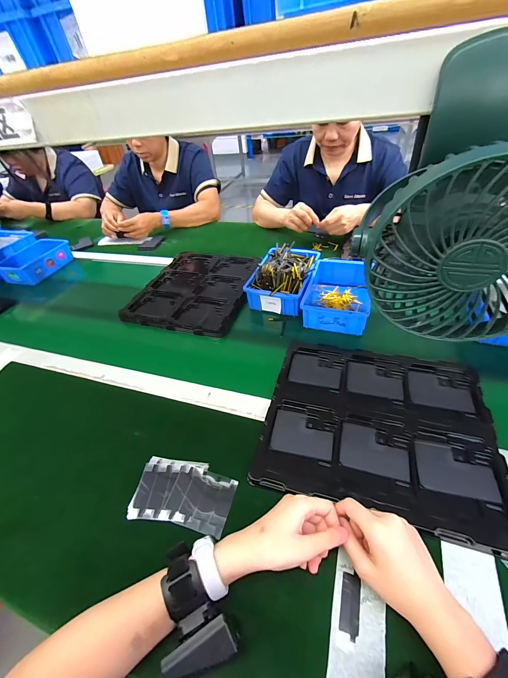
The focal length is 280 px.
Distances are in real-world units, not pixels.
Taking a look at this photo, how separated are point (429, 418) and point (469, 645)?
253mm

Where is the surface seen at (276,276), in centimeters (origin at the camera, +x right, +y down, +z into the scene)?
(5.2, -14.3, 65.1)

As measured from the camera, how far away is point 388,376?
499mm

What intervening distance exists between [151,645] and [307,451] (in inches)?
10.31

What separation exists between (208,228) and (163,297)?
46.9 centimetres

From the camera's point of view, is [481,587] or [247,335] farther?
[247,335]

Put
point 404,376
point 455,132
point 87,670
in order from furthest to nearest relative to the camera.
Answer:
point 404,376
point 87,670
point 455,132

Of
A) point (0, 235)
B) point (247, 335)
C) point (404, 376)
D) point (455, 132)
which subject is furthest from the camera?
point (0, 235)

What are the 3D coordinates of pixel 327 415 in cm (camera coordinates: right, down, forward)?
(11.6, 12.2, 45.0)

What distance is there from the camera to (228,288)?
29.12 inches

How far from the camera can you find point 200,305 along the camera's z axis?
70.8cm

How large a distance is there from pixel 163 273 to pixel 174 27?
0.604m

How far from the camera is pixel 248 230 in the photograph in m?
1.051

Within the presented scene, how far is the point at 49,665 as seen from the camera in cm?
25.4

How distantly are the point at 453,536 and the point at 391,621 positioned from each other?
114 mm

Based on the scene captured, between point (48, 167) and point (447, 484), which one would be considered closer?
point (447, 484)

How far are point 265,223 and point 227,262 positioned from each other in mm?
256

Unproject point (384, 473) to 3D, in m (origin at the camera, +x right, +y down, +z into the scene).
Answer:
(0.176, 0.182, 0.382)

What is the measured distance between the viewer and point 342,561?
0.328m

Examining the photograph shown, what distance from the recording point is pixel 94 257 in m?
1.043

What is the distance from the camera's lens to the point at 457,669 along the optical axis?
0.233 metres

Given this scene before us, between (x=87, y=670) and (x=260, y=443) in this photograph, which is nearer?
(x=87, y=670)

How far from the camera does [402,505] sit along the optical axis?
1.144 feet
